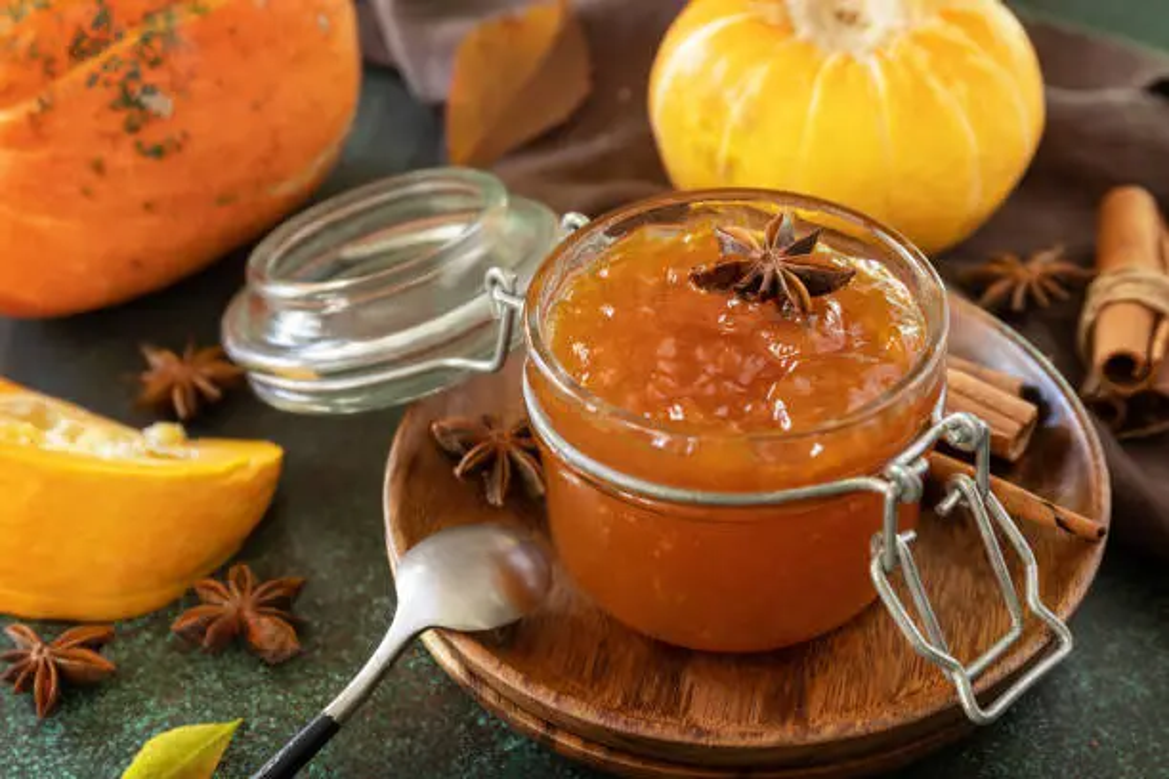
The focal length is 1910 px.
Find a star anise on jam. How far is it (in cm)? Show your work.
Pixel: (770, 266)
Edge pixels: (692, 270), (854, 273)
Size in the image = √((854 - 692)² + (273 - 270)²) = 162 px
Actual size ≈ 3.4 cm
Distance from the camera = focal length · actual size / size in the image = 1910 · 3.4 / 162 = 40.1 cm
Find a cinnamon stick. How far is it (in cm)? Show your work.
Pixel: (1127, 317)
Edge pixels: (1124, 392), (1129, 188)
Size in the image = √((1129 - 1124)² + (392 - 188)²) = 204 px
Actual size ≈ 5.1 cm
Distance from the camera = focal length · actual size / size in the image = 1910 · 5.1 / 204 = 47.8 cm
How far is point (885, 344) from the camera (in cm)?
38.6
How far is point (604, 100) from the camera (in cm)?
59.2
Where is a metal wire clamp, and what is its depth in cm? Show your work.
Pixel: (984, 518)
Edge pixels: (938, 407), (999, 713)
Size in the image = √((999 - 938)² + (713 - 407)²) = 312 px
Actual size ≈ 6.0 cm
Distance from the camera = focal length · actual size / size in the image = 1910 · 6.0 / 312 = 36.7 cm
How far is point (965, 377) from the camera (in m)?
0.441
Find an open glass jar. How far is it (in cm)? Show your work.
Pixel: (619, 463)
Edge pixels: (270, 239), (1066, 629)
Size in the image = √((1066 - 270)² + (629 - 239)²) = 886 px
Actual size ≈ 18.2 cm
Distance from the camera = focal length · actual size / size in the image = 1910 · 18.2 / 886 = 39.2 cm
